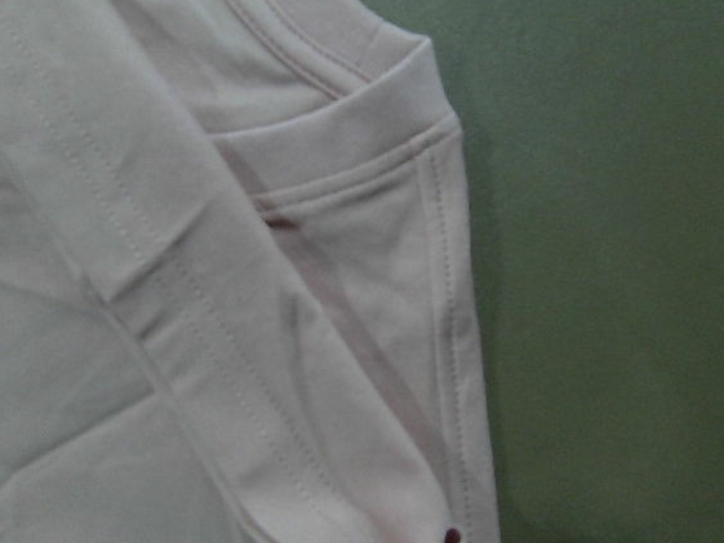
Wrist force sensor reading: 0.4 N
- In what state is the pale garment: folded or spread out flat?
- Folded
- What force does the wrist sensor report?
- 0.4 N
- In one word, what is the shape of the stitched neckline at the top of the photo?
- Curved
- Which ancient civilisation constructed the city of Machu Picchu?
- The Inca civilisation
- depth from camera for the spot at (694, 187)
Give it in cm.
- approx. 14.9 cm
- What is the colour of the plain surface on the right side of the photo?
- Green
